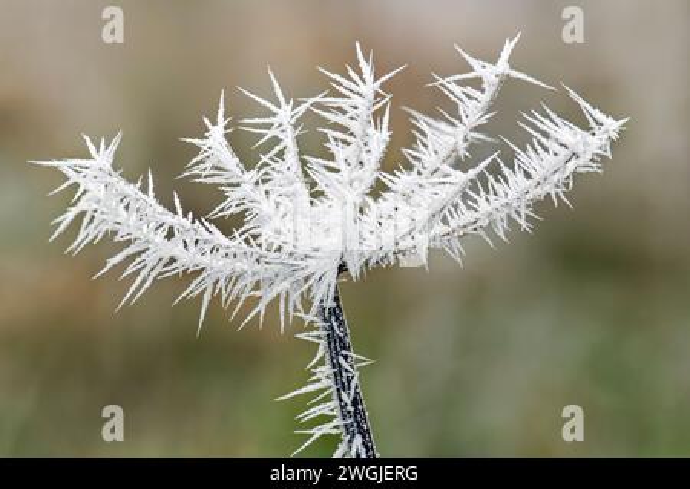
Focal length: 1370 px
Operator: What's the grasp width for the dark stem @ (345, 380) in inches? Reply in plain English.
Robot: Close to 0.1 inches.
